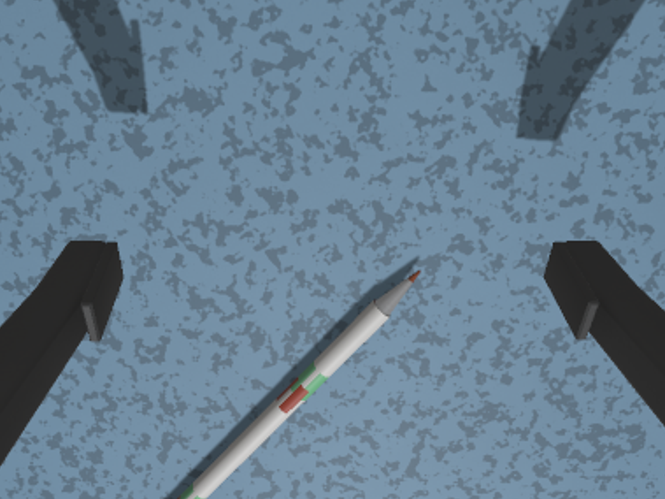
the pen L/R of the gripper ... left
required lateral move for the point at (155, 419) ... left
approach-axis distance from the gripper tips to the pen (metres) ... 0.014
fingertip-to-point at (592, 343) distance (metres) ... 0.102
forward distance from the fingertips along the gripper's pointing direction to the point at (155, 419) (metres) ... 0.020
